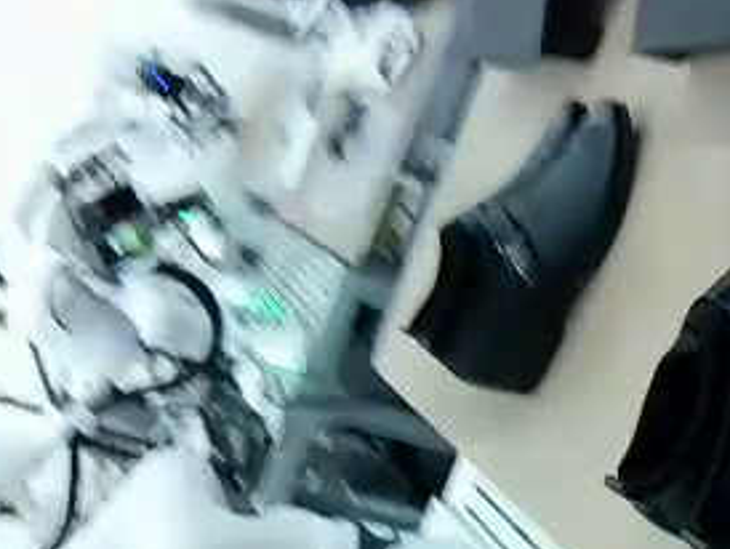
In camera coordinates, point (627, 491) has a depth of 49 cm.
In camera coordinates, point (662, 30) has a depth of 69 cm.
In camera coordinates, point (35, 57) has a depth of 403 cm.
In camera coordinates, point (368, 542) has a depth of 107 cm.
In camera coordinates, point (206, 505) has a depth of 100 cm.
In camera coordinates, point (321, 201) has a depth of 244 cm.
